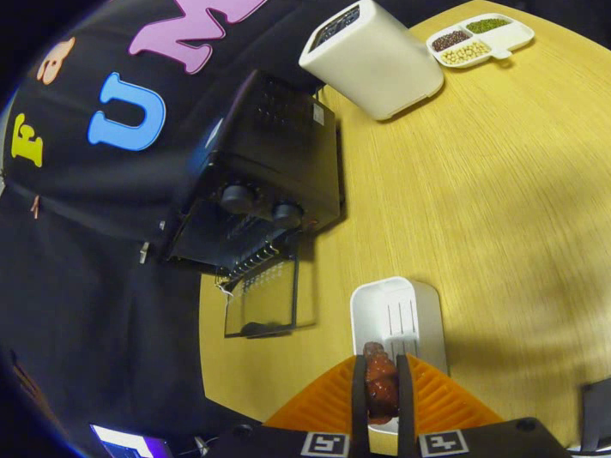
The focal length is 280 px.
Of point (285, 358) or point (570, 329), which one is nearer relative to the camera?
point (570, 329)

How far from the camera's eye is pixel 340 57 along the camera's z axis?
0.838ft

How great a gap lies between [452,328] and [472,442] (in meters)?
0.189

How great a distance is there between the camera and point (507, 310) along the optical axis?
0.571 feet

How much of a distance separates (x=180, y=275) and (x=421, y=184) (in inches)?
46.69

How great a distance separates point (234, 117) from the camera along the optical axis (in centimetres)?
30.5

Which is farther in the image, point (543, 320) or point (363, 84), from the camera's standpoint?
point (363, 84)

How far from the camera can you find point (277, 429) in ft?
0.222

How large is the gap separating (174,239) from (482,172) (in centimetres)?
41.1

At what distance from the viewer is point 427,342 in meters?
0.195

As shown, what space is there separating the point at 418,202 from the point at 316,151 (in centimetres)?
16.8

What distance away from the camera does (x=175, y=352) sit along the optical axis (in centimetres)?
102.3

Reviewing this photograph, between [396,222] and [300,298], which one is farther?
[300,298]

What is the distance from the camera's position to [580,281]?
12.9cm

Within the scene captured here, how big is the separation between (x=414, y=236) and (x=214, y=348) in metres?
0.688

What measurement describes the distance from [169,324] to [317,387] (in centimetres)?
120.4

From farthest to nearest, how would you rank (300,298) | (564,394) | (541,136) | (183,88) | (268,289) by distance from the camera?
(183,88)
(268,289)
(300,298)
(541,136)
(564,394)

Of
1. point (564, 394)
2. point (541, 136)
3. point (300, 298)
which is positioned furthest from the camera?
point (300, 298)

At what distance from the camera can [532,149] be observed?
18.5cm

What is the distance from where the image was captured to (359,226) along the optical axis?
345mm

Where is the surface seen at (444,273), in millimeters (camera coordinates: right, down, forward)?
(127, 47, 234)

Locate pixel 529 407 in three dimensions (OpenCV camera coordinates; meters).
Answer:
(0.167, 0.168, 0.125)

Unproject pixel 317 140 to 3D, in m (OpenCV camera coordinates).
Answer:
(0.012, -0.147, 0.390)
